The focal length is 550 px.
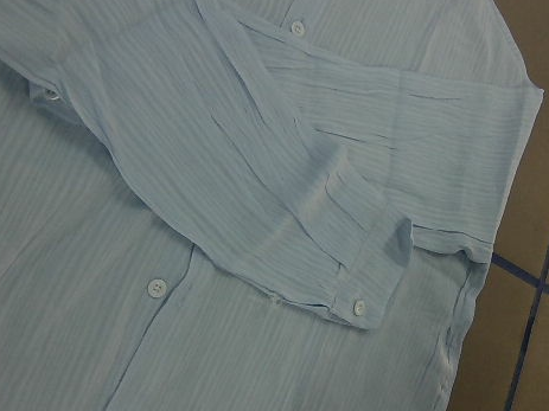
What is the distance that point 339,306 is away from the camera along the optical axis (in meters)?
0.44

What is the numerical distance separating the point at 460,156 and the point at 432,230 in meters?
0.08

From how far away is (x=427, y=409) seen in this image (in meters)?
0.49

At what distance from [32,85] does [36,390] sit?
0.18 meters

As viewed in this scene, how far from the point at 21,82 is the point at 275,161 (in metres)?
0.17

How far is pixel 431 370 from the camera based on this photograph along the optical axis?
0.49 meters

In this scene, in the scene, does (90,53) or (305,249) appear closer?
(90,53)

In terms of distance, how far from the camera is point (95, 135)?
34.6 centimetres

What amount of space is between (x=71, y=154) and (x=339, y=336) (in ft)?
0.81

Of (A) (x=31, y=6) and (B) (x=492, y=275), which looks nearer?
(A) (x=31, y=6)

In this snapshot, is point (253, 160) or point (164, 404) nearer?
point (164, 404)

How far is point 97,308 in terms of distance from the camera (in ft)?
1.16

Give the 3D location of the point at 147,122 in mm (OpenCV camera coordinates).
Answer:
(-82, -54, 366)

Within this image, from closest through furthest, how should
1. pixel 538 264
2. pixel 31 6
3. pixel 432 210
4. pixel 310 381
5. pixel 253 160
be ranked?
pixel 31 6, pixel 253 160, pixel 310 381, pixel 432 210, pixel 538 264

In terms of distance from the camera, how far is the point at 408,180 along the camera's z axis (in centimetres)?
48.1

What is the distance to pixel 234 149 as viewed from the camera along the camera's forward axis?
0.40 metres

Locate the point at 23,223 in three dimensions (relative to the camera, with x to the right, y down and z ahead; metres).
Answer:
(-0.146, 0.011, 0.333)

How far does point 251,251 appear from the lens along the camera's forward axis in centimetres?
40.4

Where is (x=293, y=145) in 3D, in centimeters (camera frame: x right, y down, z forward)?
(1.5, -4.6, 42.3)

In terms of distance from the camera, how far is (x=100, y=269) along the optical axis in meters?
0.35

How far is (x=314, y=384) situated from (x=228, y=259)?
128 mm

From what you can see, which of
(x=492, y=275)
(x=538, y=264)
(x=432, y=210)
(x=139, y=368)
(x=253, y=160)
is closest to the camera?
(x=139, y=368)

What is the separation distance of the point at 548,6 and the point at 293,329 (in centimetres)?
45.5
